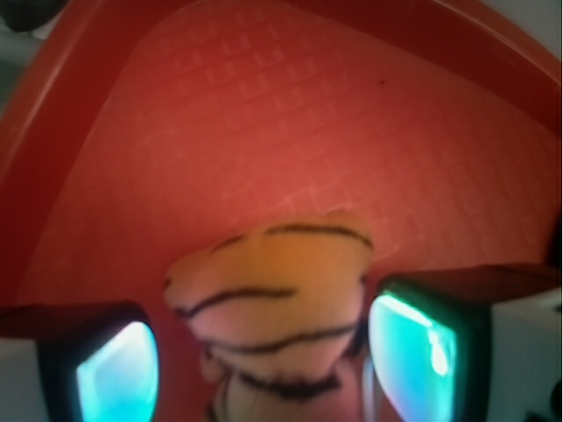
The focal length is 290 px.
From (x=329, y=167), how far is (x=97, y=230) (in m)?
0.07

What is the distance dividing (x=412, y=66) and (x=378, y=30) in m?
0.02

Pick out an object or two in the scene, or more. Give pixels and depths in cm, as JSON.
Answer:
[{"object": "tiger", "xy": [273, 298], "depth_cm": 5.0}]

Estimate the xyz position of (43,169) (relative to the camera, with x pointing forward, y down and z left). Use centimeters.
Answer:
(7.9, -1.3, 6.4)

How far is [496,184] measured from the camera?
8.9 centimetres

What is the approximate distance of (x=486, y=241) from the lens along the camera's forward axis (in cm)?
8.7

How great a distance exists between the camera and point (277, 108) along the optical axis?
91 mm

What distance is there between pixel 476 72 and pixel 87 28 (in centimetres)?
12.1

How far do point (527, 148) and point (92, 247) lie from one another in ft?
0.47

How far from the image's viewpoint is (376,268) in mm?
85

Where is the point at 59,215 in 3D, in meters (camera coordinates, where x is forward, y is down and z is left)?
(0.085, 0.000, 0.063)

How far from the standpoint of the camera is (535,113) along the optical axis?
9.0cm

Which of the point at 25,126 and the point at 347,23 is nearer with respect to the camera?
the point at 25,126

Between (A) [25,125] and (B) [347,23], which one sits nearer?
(A) [25,125]

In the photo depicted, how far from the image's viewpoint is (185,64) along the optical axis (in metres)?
0.09

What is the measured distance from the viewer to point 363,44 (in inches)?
3.69

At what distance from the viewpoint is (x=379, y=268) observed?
8.5cm
